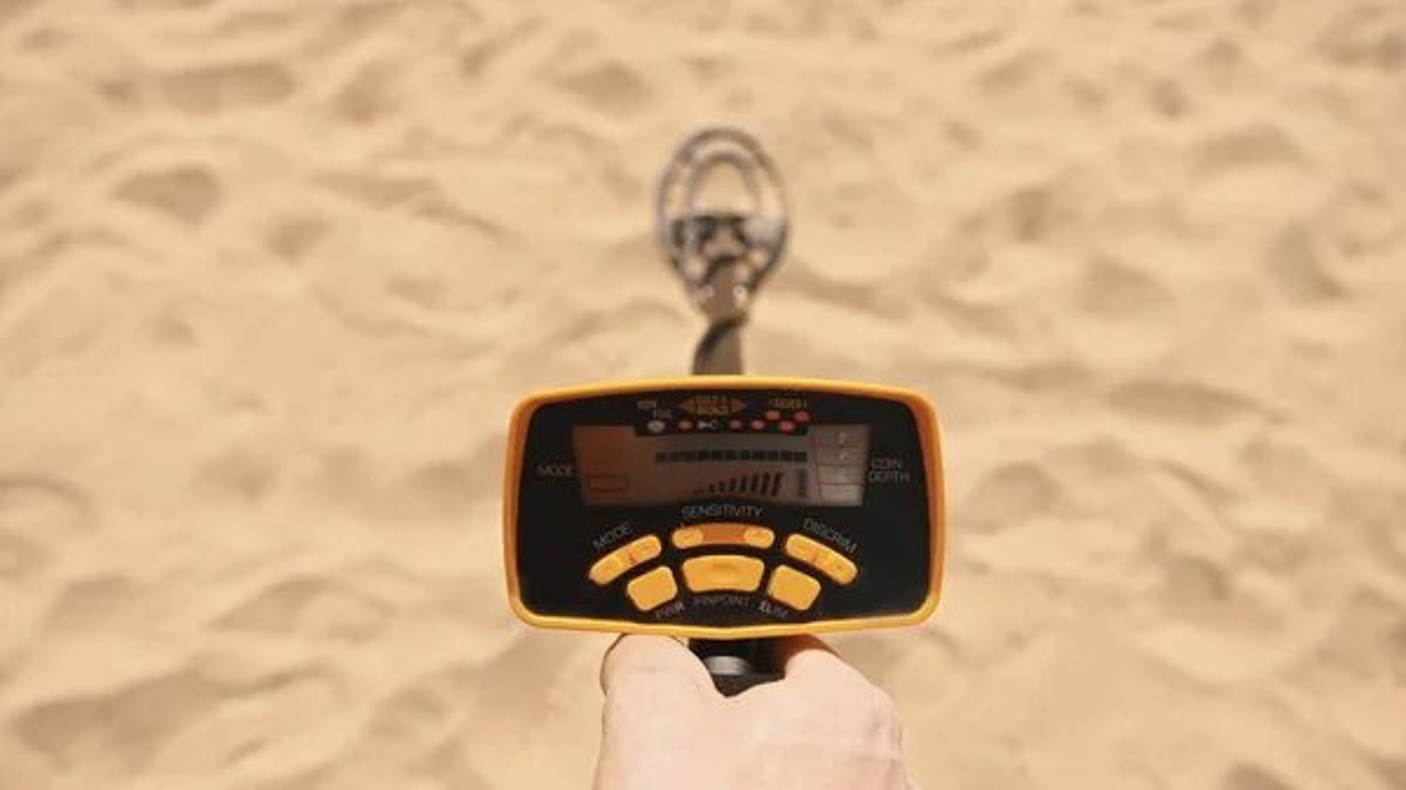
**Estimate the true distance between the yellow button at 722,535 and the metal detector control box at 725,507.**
~0.4 inches

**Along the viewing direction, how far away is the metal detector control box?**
~19.8 inches

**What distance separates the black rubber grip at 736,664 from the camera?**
~19.6 inches

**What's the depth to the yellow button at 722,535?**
~19.7 inches

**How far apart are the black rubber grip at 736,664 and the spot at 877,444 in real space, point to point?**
~3.6 inches

